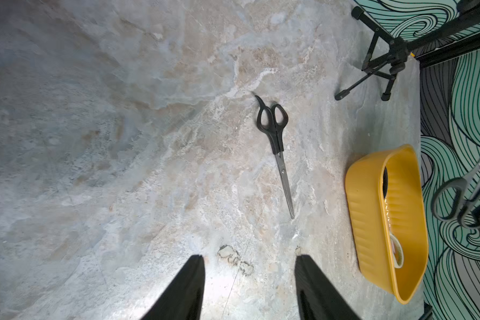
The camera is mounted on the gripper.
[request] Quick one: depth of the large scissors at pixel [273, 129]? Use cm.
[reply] 23.9 cm, roughly.
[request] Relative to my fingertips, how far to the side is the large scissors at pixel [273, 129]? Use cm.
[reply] For the large scissors at pixel [273, 129]: 3.2 cm to the right.
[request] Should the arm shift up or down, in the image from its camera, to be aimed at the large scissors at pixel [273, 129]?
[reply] The gripper should go up.
